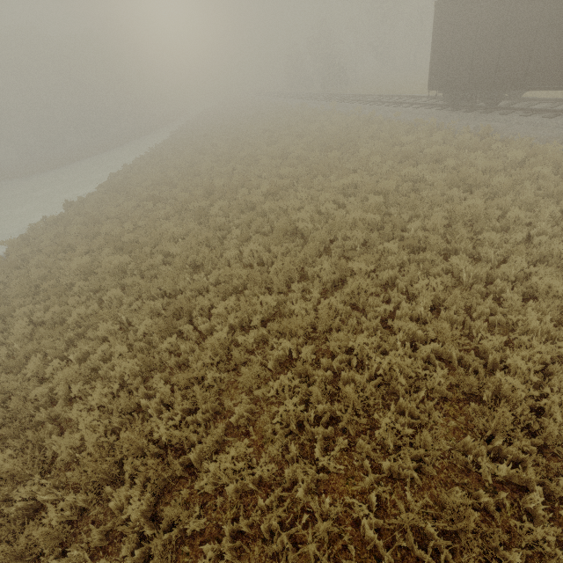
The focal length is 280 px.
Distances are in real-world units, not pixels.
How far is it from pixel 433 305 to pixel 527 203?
16.3ft

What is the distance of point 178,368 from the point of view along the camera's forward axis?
6484mm

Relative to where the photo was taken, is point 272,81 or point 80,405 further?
point 272,81

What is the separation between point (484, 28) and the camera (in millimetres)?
12148

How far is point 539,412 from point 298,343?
4019 mm

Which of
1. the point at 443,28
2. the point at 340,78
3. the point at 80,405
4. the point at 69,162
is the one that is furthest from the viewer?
the point at 69,162

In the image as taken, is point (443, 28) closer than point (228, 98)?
Yes

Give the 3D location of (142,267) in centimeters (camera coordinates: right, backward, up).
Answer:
(-471, -958, 46)

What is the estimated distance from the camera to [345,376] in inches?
202

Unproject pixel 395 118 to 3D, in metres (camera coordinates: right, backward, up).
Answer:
(7.24, -17.89, 10.37)

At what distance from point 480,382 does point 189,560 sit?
4.97 m

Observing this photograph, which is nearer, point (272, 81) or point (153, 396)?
point (153, 396)

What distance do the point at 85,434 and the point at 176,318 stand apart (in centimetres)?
315

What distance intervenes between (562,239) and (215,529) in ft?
29.6

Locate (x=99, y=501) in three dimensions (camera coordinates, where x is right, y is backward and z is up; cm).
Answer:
(-295, -458, -358)

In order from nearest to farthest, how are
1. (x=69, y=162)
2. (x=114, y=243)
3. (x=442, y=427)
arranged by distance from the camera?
(x=442, y=427)
(x=114, y=243)
(x=69, y=162)

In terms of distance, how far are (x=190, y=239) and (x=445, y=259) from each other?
8449mm

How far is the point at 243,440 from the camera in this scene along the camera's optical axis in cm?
493

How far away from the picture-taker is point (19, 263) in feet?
42.0

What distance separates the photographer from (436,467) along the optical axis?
13.3ft
